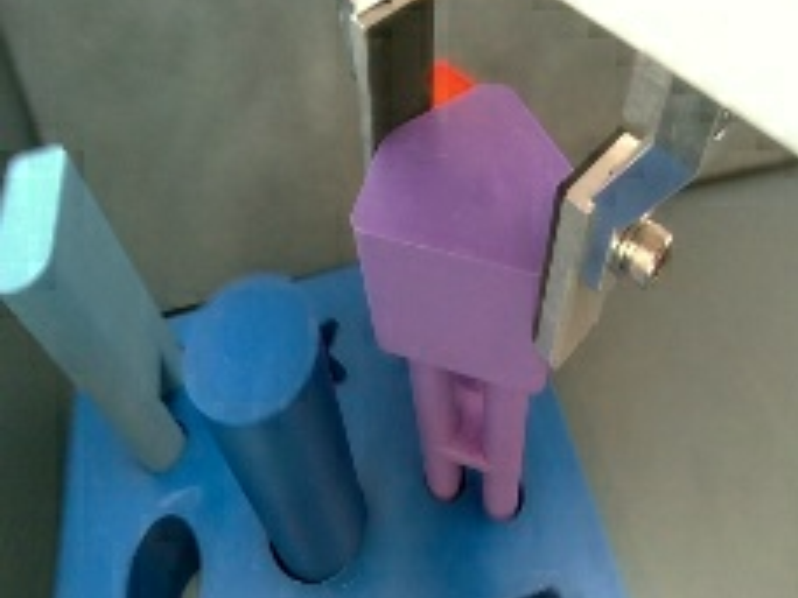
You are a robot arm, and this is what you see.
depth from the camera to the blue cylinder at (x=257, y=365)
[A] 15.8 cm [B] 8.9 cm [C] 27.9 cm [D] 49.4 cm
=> [A]
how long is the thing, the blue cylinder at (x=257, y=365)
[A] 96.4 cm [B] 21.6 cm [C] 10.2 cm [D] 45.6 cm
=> [C]
